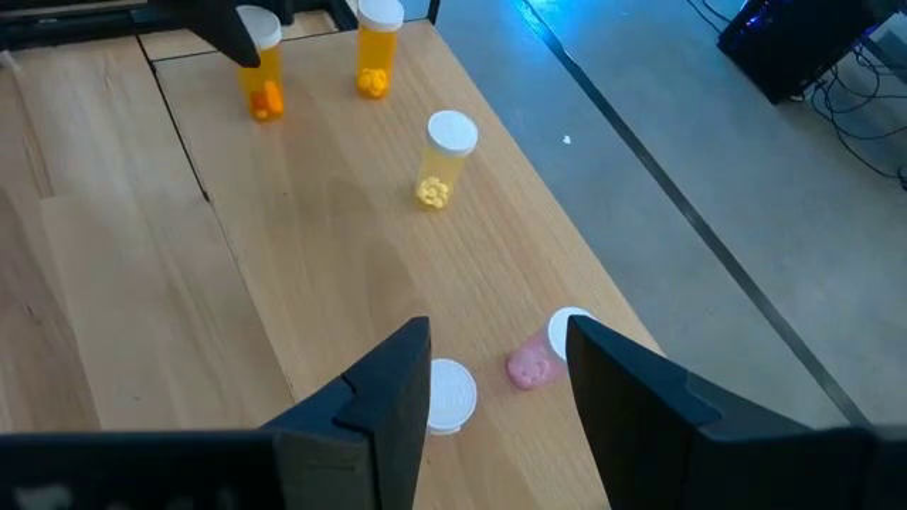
Input: If this image were a map with north pointing up, which of the white-capped bottle at (449, 393) or the yellow bottle at (442, 159) would lie further north? Answer in JSON.
Output: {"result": "the yellow bottle"}
Input: Trimming the picture strip by strip from its top, does the white-capped bottle at (449, 393) survive longer than the yellow bottle at (442, 159)? Answer in JSON.
Output: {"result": "yes"}
